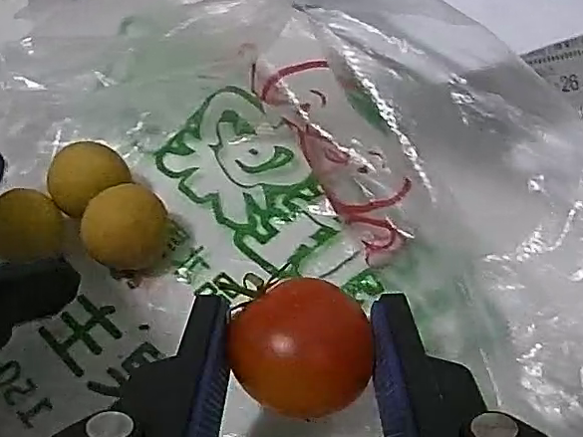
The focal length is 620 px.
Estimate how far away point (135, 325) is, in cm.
16.2
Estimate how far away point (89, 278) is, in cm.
17.5
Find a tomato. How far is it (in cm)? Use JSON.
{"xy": [304, 341], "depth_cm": 10.7}
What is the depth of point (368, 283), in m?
0.161
